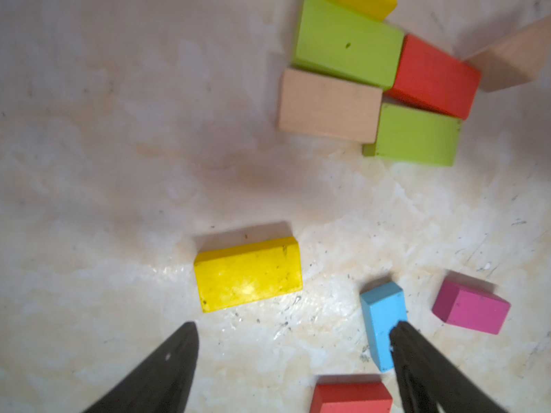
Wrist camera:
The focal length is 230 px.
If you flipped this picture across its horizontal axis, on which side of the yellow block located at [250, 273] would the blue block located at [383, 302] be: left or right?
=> right
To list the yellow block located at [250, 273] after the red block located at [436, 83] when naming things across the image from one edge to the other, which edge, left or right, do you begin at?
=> right
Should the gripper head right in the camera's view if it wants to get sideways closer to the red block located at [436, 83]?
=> yes
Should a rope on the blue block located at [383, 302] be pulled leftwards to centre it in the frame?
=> yes
